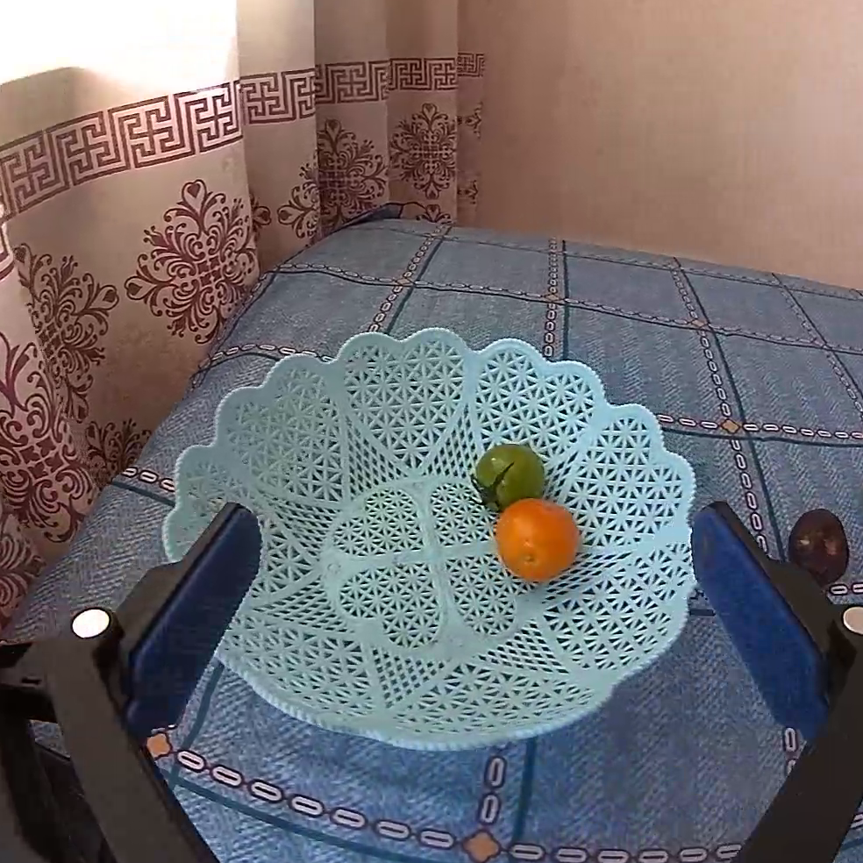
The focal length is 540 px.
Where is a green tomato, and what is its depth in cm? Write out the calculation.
Location: (509, 474)
Opposite edges: (476, 486), (541, 462)
Size in the image = sqrt((541 - 476)^2 + (486 - 462)^2) = 69 px
Actual size ≈ 3.3 cm
Depth = focal length * actual size / size in the image = 540 * 3.3 / 69 = 25.8 cm
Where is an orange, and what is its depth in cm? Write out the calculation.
Location: (538, 537)
Opposite edges: (495, 530), (576, 549)
Size in the image = sqrt((576 - 495)^2 + (549 - 530)^2) = 83 px
Actual size ≈ 3.5 cm
Depth = focal length * actual size / size in the image = 540 * 3.5 / 83 = 22.8 cm
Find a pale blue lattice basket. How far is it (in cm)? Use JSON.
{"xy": [381, 620], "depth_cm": 20.5}
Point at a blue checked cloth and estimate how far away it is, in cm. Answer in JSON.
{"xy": [786, 387], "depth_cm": 35.6}
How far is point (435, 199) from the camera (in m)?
0.80
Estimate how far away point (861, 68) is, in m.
0.81
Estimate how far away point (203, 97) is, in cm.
32.4
